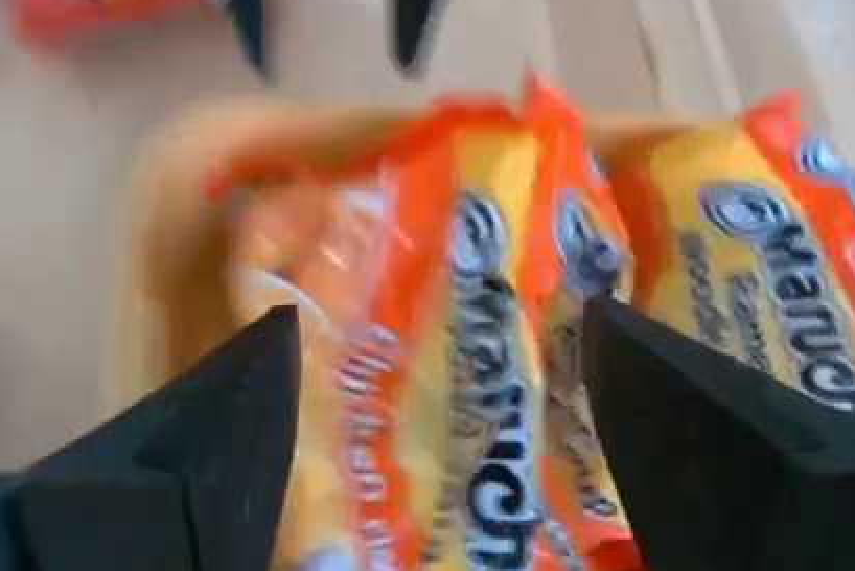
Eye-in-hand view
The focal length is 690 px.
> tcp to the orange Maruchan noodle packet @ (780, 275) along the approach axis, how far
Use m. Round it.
For the fingertips to be even with the orange Maruchan noodle packet @ (780, 275), the arm must advance 0.07 metres.
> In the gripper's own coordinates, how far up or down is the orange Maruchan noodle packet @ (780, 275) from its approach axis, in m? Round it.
The up/down move of the end effector in its own frame that lines it up with the orange Maruchan noodle packet @ (780, 275) is 0.02 metres down.
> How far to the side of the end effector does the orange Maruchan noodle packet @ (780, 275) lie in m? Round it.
Laterally, the orange Maruchan noodle packet @ (780, 275) lies away from the gripper tips by 0.10 metres to the right.
